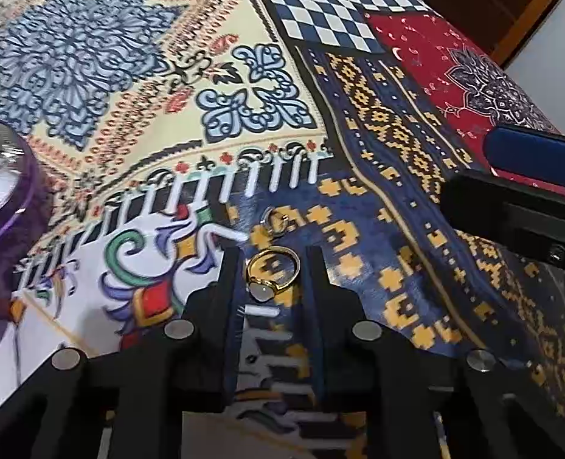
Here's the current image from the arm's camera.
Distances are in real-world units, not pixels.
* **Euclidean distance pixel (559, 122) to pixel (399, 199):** 116.2cm.
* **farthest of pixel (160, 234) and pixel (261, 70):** Pixel (261, 70).
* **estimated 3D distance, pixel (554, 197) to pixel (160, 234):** 12.0cm.
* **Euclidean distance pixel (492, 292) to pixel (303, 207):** 8.6cm.
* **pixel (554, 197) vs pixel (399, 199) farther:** Pixel (399, 199).
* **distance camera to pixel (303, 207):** 14.2cm.
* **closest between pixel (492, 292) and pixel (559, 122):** Pixel (492, 292).
